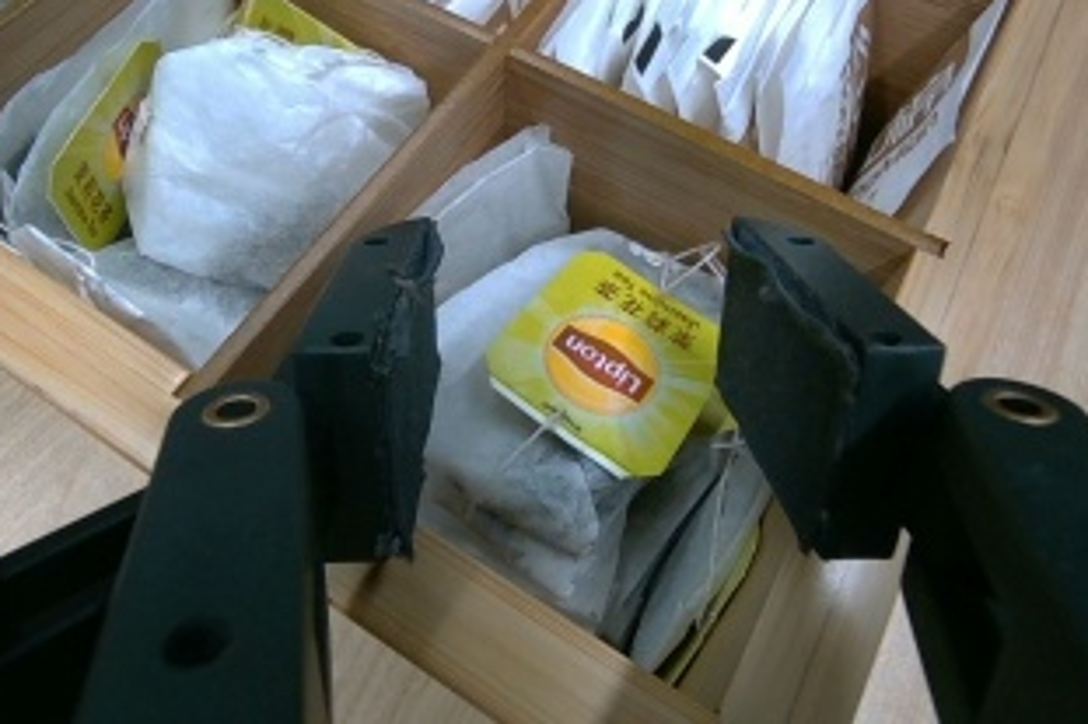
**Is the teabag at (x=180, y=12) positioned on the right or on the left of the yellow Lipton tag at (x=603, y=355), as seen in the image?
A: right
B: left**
B

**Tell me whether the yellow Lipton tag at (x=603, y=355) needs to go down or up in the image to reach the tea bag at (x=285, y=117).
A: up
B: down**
A

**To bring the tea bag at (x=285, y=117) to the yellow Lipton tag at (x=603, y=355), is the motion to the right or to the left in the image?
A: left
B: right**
B

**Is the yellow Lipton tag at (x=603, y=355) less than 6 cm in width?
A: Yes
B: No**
A

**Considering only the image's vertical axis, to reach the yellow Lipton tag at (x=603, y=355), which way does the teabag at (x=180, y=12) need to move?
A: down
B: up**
A

